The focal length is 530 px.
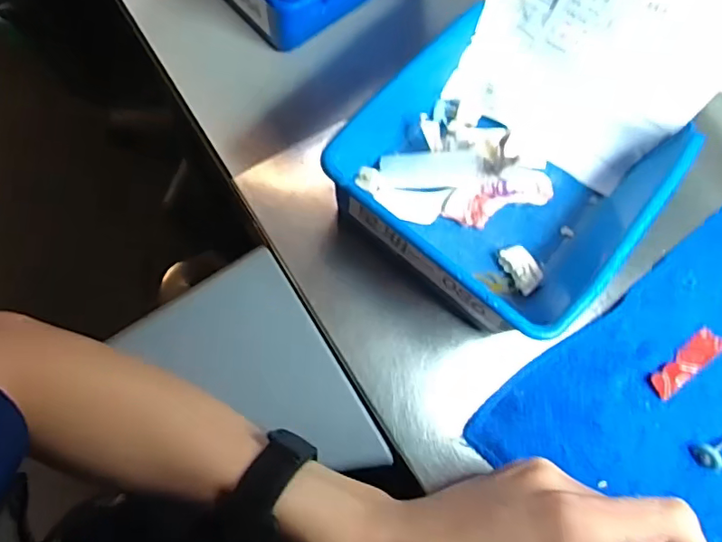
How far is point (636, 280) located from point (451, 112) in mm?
165

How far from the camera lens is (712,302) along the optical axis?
37.3cm

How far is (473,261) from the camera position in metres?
0.357

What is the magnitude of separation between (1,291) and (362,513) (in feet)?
4.104

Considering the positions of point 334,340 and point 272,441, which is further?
point 334,340

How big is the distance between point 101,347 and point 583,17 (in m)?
0.360

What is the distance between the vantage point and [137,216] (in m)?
1.308

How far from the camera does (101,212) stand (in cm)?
128.8

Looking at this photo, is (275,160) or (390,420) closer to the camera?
(390,420)

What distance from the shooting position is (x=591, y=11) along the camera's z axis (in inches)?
12.91

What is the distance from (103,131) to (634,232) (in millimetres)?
1264

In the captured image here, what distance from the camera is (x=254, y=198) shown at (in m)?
0.357

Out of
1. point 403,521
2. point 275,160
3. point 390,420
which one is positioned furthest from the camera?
point 275,160

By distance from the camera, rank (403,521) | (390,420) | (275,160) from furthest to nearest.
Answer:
(275,160), (390,420), (403,521)

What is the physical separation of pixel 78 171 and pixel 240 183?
110.6cm

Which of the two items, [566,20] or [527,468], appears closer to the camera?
[527,468]

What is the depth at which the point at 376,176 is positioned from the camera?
35.6 centimetres

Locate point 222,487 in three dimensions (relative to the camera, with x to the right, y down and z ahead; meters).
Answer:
(-0.072, 0.108, 0.278)

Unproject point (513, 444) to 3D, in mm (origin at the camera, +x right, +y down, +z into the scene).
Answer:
(85, 97, 330)

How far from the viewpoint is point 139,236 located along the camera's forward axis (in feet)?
4.325

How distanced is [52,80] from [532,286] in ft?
4.124

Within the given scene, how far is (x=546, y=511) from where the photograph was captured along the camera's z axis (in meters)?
0.249

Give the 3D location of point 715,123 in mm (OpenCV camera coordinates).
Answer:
(300, -129, 477)
